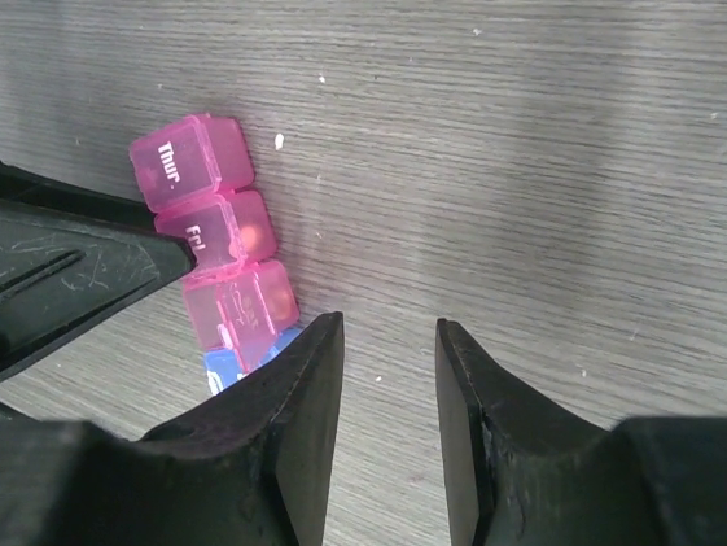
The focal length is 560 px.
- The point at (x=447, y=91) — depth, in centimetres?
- 17.4cm
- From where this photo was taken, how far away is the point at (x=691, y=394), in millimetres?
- 162mm
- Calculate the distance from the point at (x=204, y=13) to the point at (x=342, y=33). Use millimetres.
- 61mm
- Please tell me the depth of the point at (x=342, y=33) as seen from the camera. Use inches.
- 7.3in
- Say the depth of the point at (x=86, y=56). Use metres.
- 0.246m
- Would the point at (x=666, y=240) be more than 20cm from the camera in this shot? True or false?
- false
